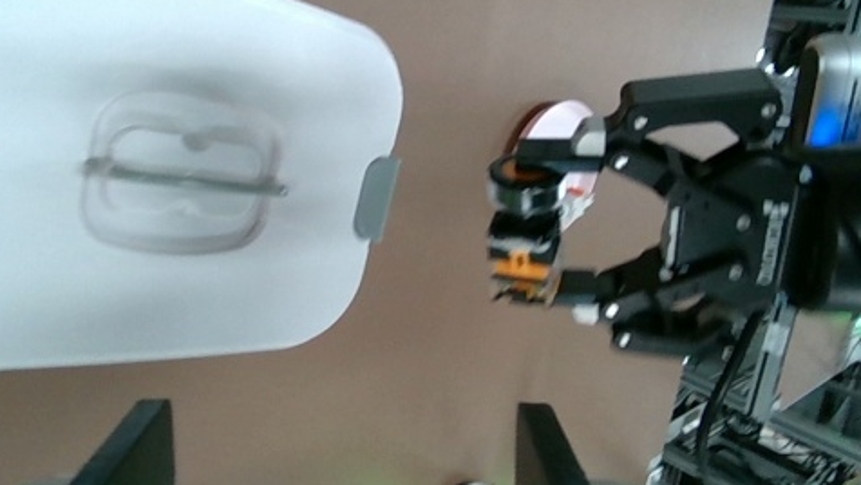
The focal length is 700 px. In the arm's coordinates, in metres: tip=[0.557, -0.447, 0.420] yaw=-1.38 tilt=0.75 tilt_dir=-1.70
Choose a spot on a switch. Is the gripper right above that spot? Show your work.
Switch: at (527, 232)
Where the gripper would land: (18, 195)
Offset right in the image ≈ 0.171 m
Offset up in the image ≈ -0.013 m
Image right, in the arm's axes = (cos(yaw), sin(yaw)) = (cos(-1.38), sin(-1.38)) = (0.190, -0.982)
Image up, in the arm's axes = (-sin(yaw), cos(yaw)) = (0.982, 0.190)
Move = offset right × image right + offset up × image up = 0.171 × (0.190, -0.982) + (-0.013) × (0.982, 0.190) = (0.020, -0.170) m
Target = tip + move = (0.557, -0.447) + (0.020, -0.170) = (0.577, -0.617) m
Distance to move = √(0.020² + (-0.170)²) = 0.171 m
Lined up (within 0.02 m)? 0.171 ≥ 0.02, so no
